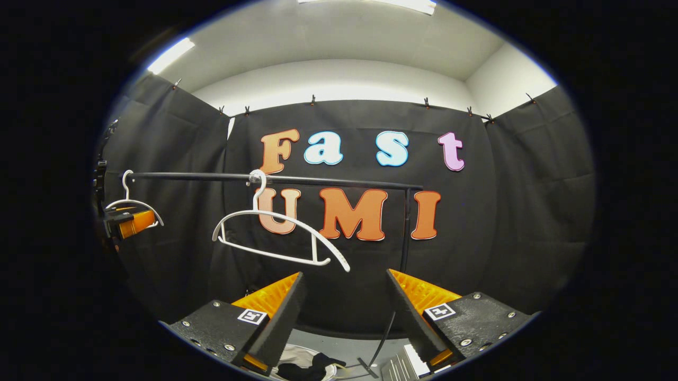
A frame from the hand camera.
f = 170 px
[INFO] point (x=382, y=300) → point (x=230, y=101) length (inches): 94.5
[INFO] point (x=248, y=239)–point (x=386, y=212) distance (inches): 37.7
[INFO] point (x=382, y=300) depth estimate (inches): 35.0
